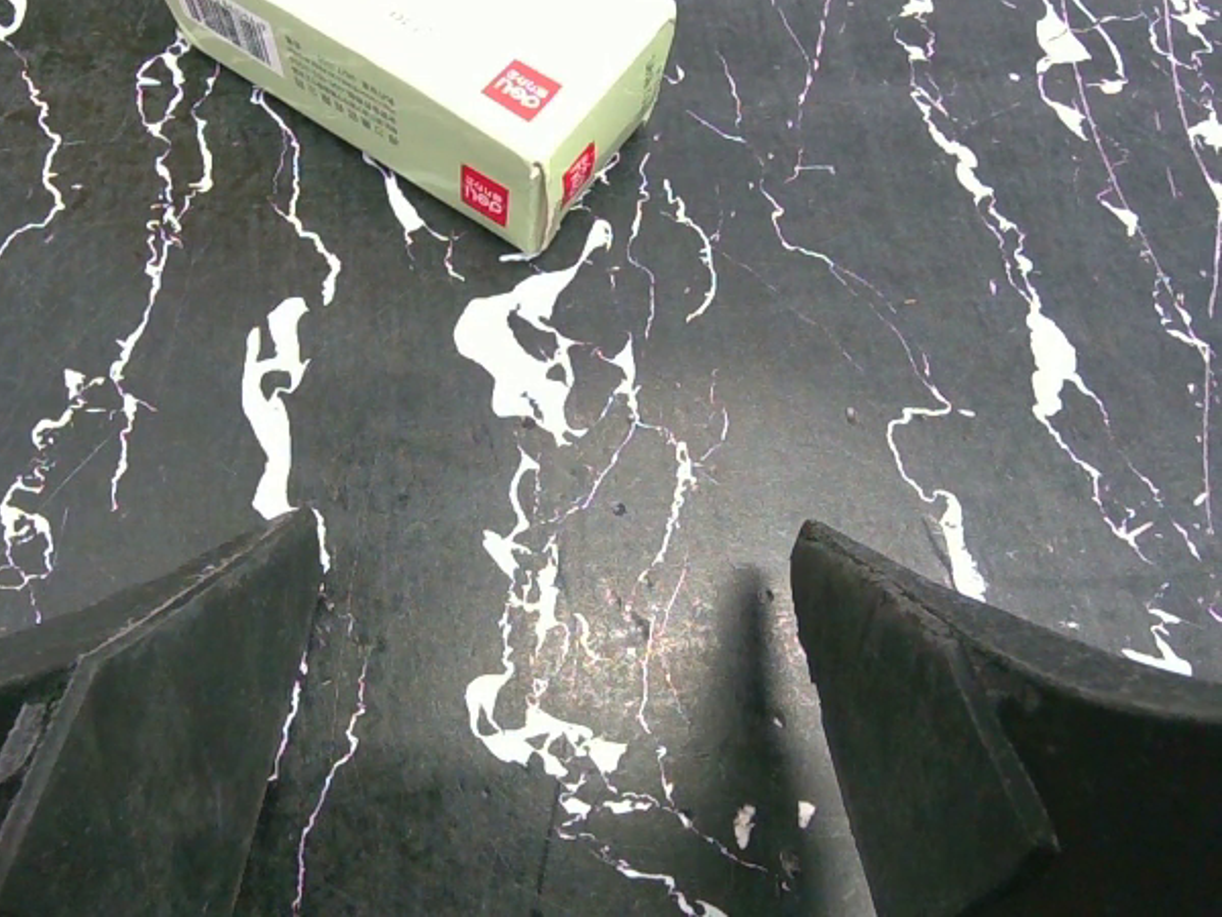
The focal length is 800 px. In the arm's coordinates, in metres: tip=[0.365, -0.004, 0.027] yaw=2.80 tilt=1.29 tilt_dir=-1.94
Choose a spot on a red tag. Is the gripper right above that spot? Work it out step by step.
Red tag: pixel (518, 90)
Spot straight below the gripper: (541, 553)
Offset right in the image ~ -0.008 m
Offset up in the image ~ 0.086 m
Image right, in the arm's axes = (cos(yaw), sin(yaw)) = (cos(2.80), sin(2.80)) = (-0.942, 0.335)
Image up, in the arm's axes = (-sin(yaw), cos(yaw)) = (-0.335, -0.942)
Move = offset right * image right + offset up * image up = -0.008 * (-0.942, 0.335) + 0.086 * (-0.335, -0.942) = (-0.021, -0.084) m
New position = tip + move = (0.365, -0.004) + (-0.021, -0.084) = (0.344, -0.088) m
Length of the move = sqrt((-0.021)**2 + (-0.084)**2) = 0.087 m
Lined up (within 0.02 m)? 0.087 >= 0.02, so no
